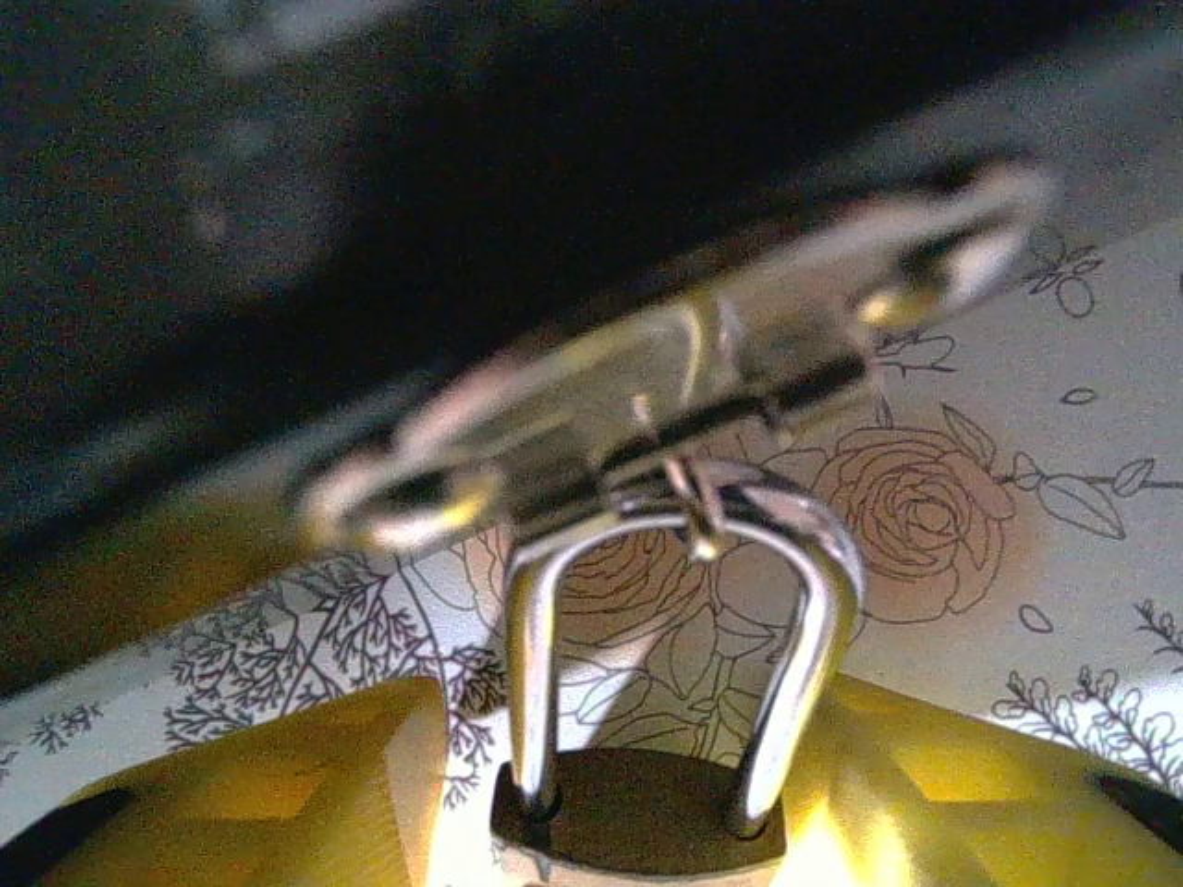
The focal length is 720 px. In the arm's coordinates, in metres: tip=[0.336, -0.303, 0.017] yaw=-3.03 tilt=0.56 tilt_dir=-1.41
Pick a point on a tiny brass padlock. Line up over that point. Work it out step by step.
Tiny brass padlock: at (594, 817)
Spot straight below the gripper: (612, 702)
Gap right in the image ≈ -0.002 m
Gap up in the image ≈ -0.011 m
Image right, in the arm's axes = (cos(yaw), sin(yaw)) = (cos(-3.03), sin(-3.03)) = (-0.994, -0.111)
Image up, in the arm's axes = (-sin(yaw), cos(yaw)) = (0.111, -0.994)
Move = gap right × image right + gap up × image up = -0.002 × (-0.994, -0.111) + (-0.011) × (0.111, -0.994) = (0.001, 0.011) m
New position = tip + move = (0.336, -0.303) + (0.001, 0.011) = (0.337, -0.292) m
Length of the move = √(0.001² + 0.011²) = 0.011 m
Already lined up (within 0.02 m)? 0.011 < 0.02, so yes
